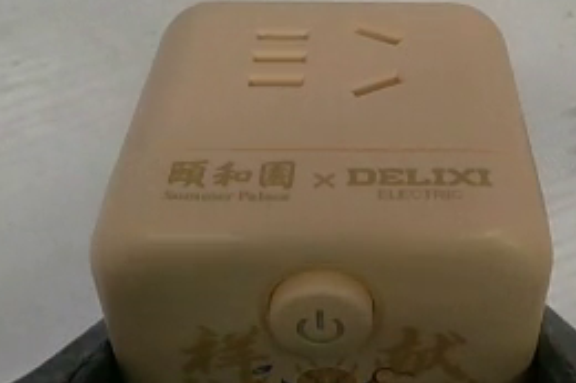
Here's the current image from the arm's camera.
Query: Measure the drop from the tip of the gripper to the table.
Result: About 0.126 m
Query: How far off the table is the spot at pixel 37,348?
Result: About 0.000 m
